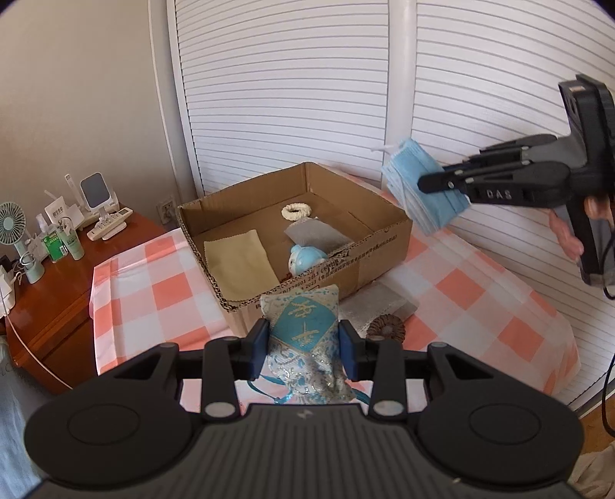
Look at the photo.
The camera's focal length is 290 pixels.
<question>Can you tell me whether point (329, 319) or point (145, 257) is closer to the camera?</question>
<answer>Looks like point (329, 319).</answer>
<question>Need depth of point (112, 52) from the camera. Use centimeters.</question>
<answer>56.6 centimetres.</answer>
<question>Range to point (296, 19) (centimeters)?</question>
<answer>47.2 centimetres or so.</answer>
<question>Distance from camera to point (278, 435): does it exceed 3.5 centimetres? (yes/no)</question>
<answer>Yes</answer>
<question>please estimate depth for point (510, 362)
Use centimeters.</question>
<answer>I'd estimate 25.4 centimetres.</answer>
